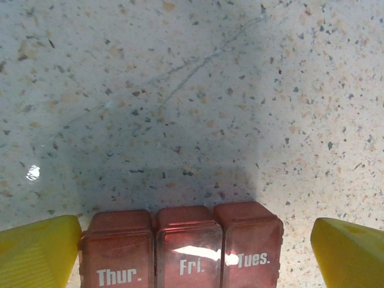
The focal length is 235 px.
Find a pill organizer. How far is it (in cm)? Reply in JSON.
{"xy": [186, 249], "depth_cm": 9.1}
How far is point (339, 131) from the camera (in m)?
0.128
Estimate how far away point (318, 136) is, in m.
0.126
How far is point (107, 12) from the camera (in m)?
0.093
